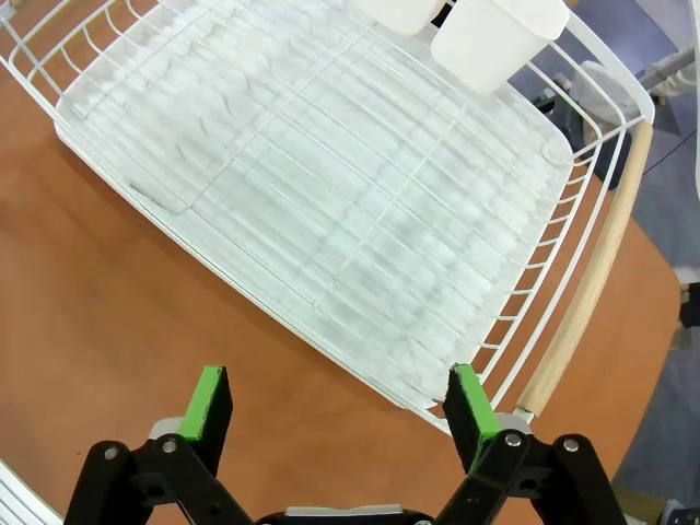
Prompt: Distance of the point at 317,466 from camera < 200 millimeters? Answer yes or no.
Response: no

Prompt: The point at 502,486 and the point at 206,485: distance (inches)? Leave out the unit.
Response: 2.7

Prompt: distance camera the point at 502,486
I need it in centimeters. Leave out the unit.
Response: 7.9

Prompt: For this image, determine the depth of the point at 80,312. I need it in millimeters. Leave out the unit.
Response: 263

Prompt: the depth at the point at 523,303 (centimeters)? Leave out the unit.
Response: 32.6

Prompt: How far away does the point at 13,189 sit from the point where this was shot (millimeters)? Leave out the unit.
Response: 259

